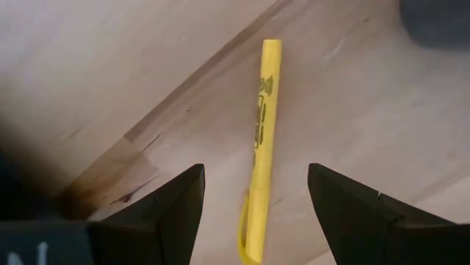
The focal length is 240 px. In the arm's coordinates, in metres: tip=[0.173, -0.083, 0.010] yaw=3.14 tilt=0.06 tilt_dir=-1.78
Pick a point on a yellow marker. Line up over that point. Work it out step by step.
Yellow marker: at (257, 202)
Going straight down, the gripper lands at: (255, 158)
Error right in the image ≈ 0.001 m
Error up in the image ≈ -0.027 m
Image right, in the arm's axes = (cos(yaw), sin(yaw)) = (cos(3.14), sin(3.14)) = (-1.000, 0.002)
Image up, in the arm's axes = (-sin(yaw), cos(yaw)) = (-0.002, -1.000)
Move = error right × image right + error up × image up = 0.001 × (-1.000, 0.002) + (-0.027) × (-0.002, -1.000) = (-0.001, 0.027) m
New position = tip + move = (0.173, -0.083) + (-0.001, 0.027) = (0.172, -0.056) m
Length of the move = √((-0.001)² + 0.027²) = 0.027 m
Already lined up (within 0.02 m)? 0.027 ≥ 0.02, so no
